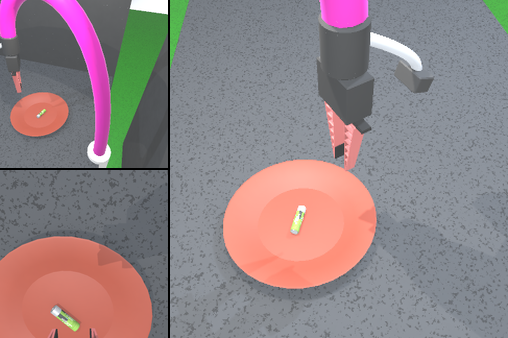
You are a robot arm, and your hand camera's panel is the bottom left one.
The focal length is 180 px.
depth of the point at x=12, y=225 0.255 m
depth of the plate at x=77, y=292 0.273 m
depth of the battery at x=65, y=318 0.270 m
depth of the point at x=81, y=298 0.275 m
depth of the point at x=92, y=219 0.248 m
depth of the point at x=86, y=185 0.237 m
